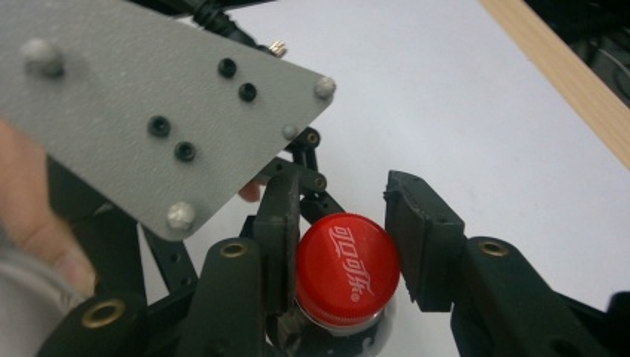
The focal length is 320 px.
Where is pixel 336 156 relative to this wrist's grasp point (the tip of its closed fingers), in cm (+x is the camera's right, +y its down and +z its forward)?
(1.4, -2.8, 22.2)

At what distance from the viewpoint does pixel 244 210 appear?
0.303 m

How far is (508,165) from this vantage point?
1.111ft

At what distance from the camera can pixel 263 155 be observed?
72 mm

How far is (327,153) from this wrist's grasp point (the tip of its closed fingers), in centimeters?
22.5

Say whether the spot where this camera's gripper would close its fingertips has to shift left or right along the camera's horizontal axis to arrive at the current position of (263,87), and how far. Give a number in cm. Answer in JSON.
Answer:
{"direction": "left", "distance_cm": 2.0}

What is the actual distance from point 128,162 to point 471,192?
32.8cm

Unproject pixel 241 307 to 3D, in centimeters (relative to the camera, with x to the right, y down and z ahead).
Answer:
(-1.5, 2.6, 6.6)

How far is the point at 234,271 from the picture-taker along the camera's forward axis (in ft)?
0.252

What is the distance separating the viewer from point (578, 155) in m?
0.349

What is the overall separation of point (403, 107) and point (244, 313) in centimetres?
34.1

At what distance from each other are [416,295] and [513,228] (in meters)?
0.263

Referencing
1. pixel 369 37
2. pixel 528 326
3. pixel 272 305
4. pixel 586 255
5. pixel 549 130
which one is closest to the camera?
pixel 528 326

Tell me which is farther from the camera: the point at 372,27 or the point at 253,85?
the point at 372,27

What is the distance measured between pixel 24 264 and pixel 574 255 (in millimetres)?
508

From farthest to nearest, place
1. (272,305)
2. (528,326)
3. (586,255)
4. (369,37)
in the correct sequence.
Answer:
(369,37), (586,255), (272,305), (528,326)

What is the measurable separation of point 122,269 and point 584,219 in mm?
391

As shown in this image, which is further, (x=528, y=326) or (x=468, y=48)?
(x=468, y=48)

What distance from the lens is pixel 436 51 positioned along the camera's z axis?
16.15 inches

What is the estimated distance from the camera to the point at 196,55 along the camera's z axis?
0.210 feet

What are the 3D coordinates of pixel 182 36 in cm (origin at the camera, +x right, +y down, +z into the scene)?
(-2.6, -2.8, 6.3)

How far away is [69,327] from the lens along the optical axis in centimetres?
6.3

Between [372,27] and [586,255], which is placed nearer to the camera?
[586,255]

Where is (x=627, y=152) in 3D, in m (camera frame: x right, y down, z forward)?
(0.365, -0.030, 0.374)

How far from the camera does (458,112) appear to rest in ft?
1.208

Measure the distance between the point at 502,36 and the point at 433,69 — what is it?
125mm

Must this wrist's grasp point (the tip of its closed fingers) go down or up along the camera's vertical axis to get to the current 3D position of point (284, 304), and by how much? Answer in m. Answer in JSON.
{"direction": "down", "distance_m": 0.030}
